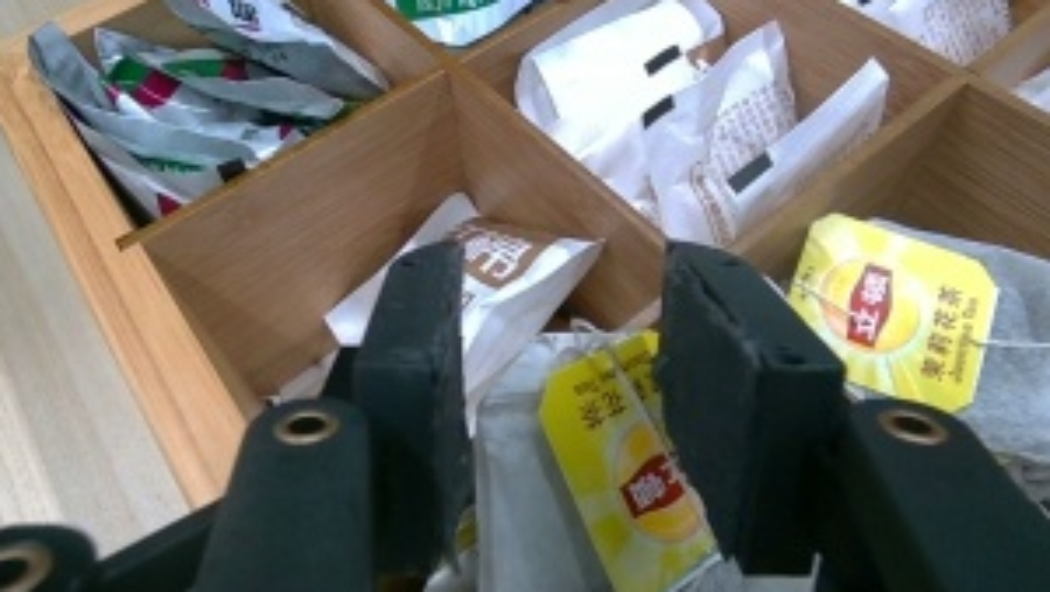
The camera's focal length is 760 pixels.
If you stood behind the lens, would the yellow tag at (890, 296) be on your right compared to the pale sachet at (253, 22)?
Yes
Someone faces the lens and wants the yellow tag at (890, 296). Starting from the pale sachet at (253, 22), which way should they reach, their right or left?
Left
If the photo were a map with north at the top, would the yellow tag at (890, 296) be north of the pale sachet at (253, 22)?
No
